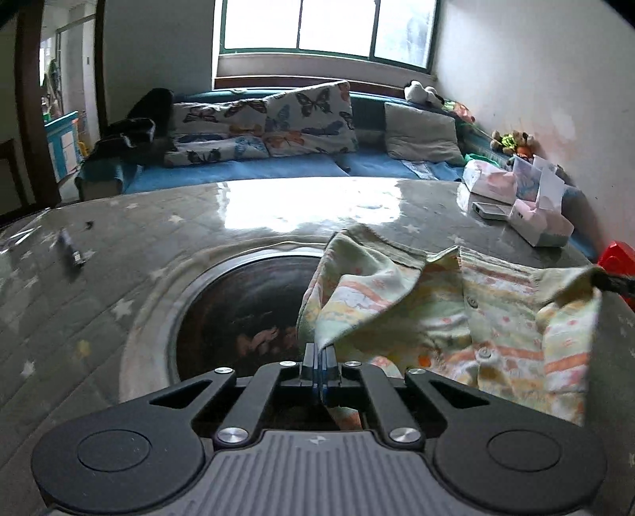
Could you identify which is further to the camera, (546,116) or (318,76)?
(318,76)

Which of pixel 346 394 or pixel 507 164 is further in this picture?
pixel 507 164

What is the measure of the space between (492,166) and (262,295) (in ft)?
1.919

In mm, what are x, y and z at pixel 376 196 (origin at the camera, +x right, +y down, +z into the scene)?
(97, -142, 486)

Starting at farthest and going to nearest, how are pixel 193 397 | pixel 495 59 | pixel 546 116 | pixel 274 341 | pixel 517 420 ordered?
pixel 495 59, pixel 546 116, pixel 274 341, pixel 193 397, pixel 517 420

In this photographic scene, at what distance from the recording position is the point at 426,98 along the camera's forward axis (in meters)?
1.855

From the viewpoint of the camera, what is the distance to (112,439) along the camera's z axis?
0.048 m

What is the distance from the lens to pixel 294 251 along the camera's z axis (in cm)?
34.6

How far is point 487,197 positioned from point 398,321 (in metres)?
0.481

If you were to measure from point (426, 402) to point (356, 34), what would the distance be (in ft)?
10.051

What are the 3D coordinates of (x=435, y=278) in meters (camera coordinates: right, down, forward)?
(0.125, -0.001, 0.303)

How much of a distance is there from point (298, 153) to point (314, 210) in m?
1.374

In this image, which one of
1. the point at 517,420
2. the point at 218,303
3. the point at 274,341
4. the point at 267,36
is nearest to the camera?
the point at 517,420

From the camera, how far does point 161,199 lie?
426mm

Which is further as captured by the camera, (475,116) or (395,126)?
(475,116)

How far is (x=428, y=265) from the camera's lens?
30.3 cm

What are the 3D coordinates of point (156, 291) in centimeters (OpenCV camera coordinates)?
(-16.9, 1.2, 27.4)

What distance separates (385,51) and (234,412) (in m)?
3.172

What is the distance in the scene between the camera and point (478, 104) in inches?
76.16

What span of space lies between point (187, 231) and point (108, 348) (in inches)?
7.69

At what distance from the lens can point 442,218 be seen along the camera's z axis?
1.488 feet

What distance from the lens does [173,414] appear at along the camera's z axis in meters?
0.064

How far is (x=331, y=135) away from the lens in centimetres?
170.6
